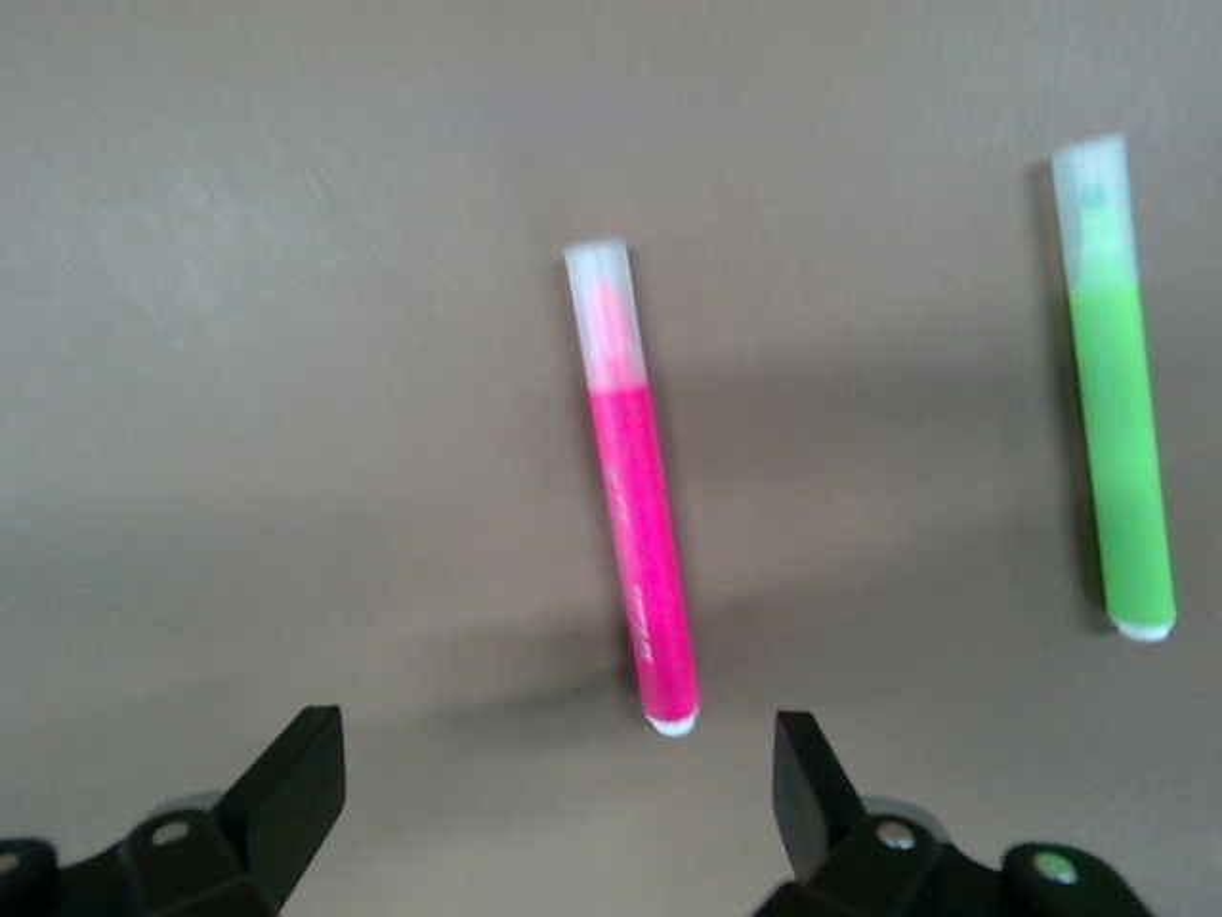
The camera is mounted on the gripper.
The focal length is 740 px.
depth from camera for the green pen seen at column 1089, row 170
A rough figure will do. It's roughly 0.18 m from the lens.
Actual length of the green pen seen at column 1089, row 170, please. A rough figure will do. I'd guess 0.13 m.
